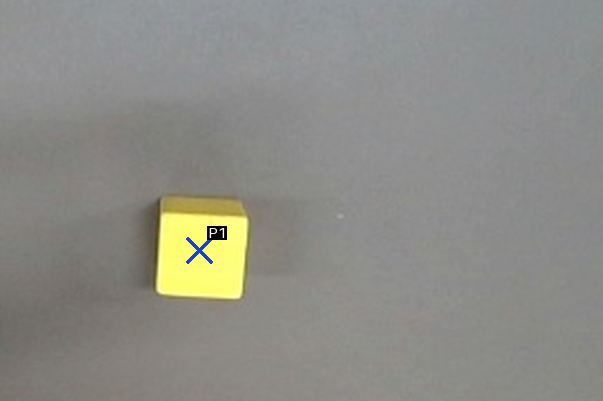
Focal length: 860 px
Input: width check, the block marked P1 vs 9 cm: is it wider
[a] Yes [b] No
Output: [b] No
